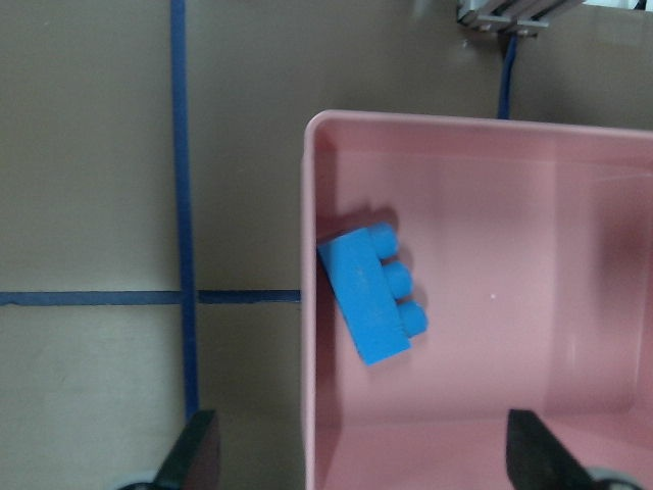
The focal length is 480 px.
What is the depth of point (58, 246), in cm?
33.1
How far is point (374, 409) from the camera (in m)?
0.392
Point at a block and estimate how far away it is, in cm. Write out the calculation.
Position in the image: (368, 286)
Opposite edges: (352, 232), (399, 351)
Size in pixels = sqrt((399 - 352)^2 + (351 - 232)^2) = 128 px
True size ≈ 9.3 cm
Distance from the camera = focal length * true size / size in pixels = 480 * 9.3 / 128 = 34.9 cm
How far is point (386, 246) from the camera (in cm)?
33.5
